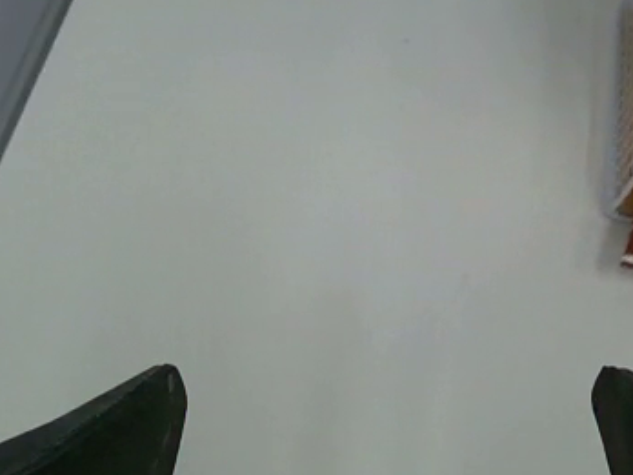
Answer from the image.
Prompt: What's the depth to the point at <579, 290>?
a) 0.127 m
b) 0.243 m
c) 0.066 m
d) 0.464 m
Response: d) 0.464 m

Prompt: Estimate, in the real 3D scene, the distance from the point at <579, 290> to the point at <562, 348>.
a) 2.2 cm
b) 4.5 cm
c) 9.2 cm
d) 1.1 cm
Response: b) 4.5 cm

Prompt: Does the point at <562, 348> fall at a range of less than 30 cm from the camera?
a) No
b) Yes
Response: a) No

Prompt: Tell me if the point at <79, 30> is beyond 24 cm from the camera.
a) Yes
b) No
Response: a) Yes

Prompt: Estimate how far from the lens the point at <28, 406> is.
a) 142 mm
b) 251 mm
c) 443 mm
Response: c) 443 mm

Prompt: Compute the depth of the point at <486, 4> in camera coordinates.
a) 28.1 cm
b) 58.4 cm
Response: b) 58.4 cm

